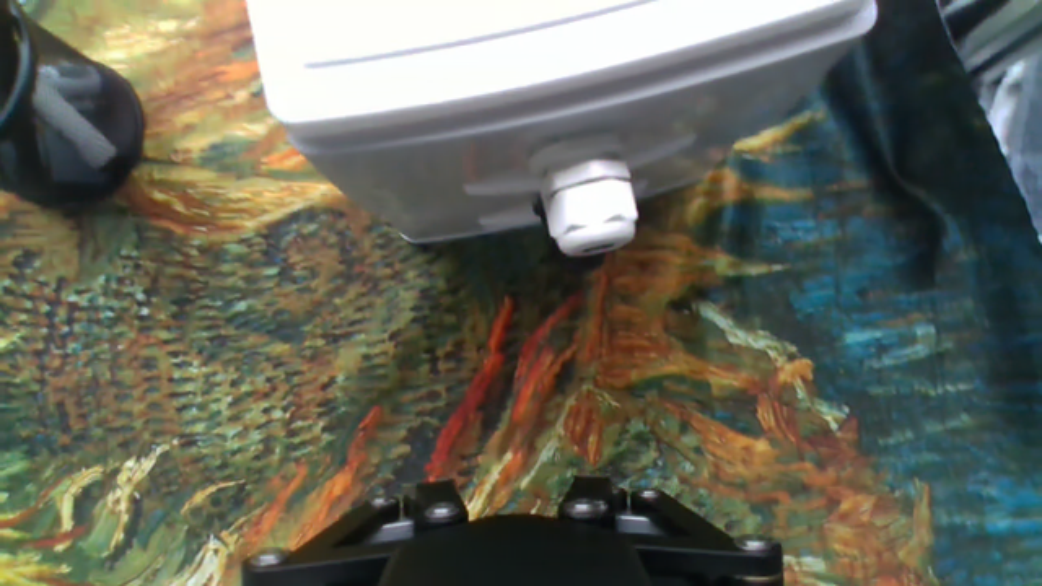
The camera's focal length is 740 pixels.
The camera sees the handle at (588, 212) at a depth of 22.5 centimetres.
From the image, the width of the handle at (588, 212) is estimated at 2.8 centimetres.
